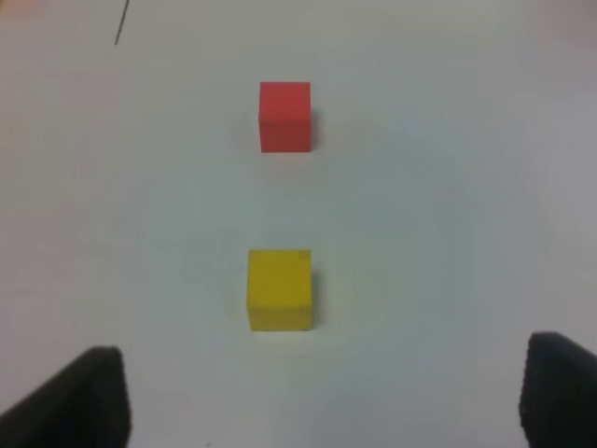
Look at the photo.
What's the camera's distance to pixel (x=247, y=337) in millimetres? Approximately 371 mm
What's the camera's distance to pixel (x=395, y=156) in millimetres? Approximately 465 mm
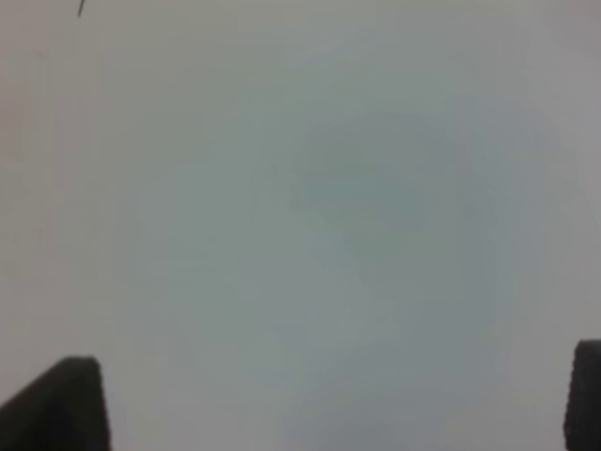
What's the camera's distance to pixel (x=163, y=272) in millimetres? Approximately 402 mm
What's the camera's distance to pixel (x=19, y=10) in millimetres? Approximately 544 mm
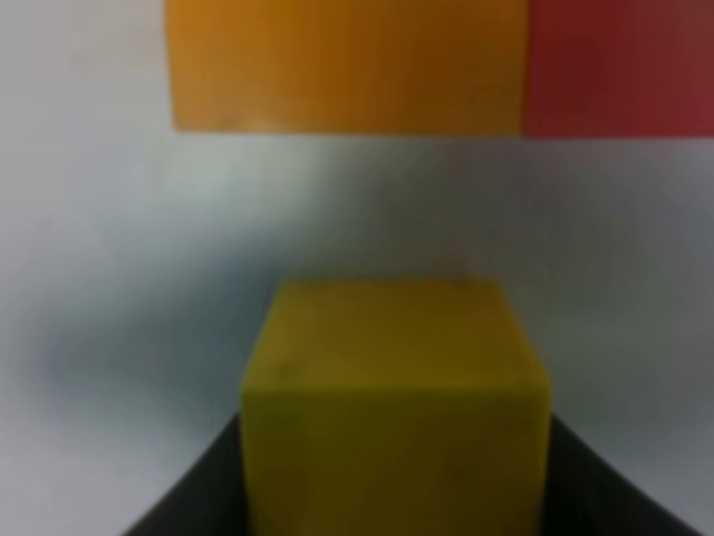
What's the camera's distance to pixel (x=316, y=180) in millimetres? Approximately 123 mm
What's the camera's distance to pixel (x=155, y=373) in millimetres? Approximately 134 mm
